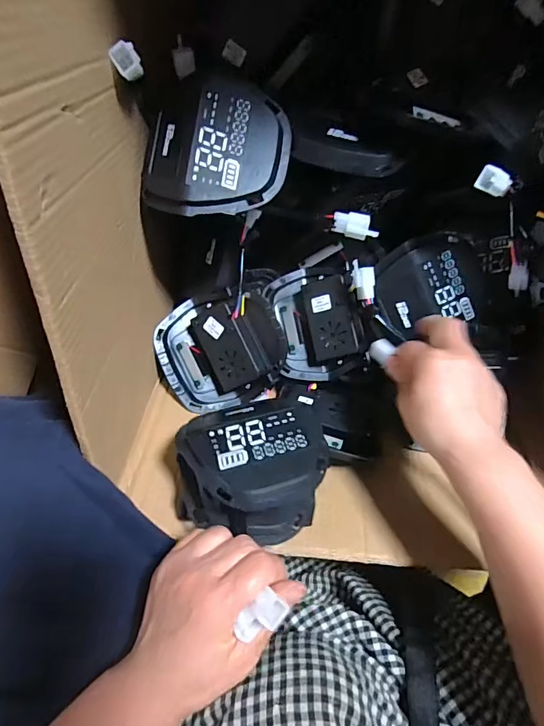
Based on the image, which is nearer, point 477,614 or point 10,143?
point 10,143

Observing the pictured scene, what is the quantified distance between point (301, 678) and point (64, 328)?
268 mm

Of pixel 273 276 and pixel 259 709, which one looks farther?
pixel 273 276

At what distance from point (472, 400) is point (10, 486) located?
341 millimetres

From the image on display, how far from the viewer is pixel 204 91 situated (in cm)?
37.6

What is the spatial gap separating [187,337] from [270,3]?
325 mm

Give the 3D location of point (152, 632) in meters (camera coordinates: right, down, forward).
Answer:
(-0.078, 0.176, 0.294)

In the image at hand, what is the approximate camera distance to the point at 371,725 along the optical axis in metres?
0.276

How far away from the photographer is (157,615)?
296 millimetres

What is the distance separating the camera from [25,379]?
1.394ft

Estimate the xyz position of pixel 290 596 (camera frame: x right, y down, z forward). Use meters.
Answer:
(0.012, 0.153, 0.294)

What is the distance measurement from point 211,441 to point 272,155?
24.7cm

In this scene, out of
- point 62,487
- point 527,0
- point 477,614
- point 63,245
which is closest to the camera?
point 63,245

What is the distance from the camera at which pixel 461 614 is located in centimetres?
36.8

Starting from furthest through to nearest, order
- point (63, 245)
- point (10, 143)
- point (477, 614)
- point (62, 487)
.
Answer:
point (477, 614) → point (62, 487) → point (63, 245) → point (10, 143)

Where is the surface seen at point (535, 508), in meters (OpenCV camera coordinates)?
(0.170, 0.094, 0.291)

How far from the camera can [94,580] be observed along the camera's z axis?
0.324m

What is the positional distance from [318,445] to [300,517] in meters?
0.066

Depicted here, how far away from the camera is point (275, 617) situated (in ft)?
0.917

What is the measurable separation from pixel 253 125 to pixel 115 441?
29.5 cm

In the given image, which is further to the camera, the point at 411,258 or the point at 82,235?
the point at 411,258

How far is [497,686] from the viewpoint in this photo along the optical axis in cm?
31.9

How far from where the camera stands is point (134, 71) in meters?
0.334
